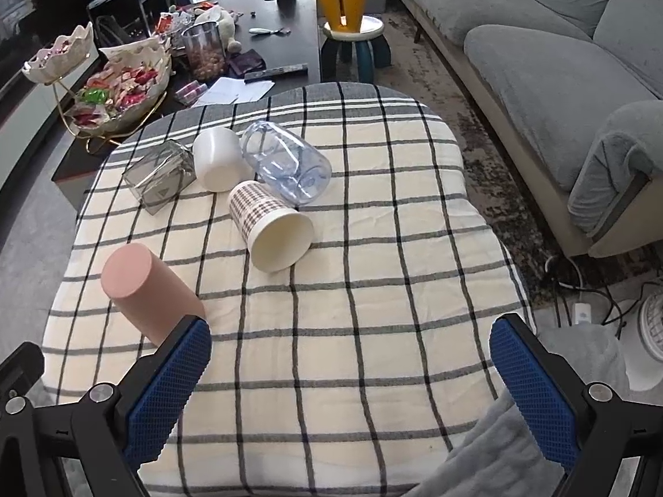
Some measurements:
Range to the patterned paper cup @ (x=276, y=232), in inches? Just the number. 13.7
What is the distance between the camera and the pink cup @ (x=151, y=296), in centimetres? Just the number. 26.6
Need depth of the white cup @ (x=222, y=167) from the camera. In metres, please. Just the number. 0.418
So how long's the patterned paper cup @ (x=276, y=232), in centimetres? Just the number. 10.2
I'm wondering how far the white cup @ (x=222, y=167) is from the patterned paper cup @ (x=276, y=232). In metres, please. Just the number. 0.135
